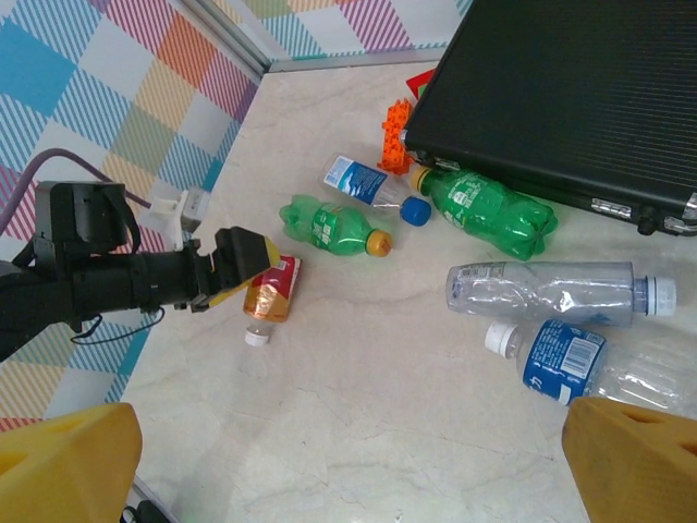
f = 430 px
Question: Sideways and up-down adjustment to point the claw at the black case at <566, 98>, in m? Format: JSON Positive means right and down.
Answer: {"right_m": 0.206, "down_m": -0.035}

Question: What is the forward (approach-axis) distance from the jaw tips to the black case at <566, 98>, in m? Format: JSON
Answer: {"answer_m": 0.358}

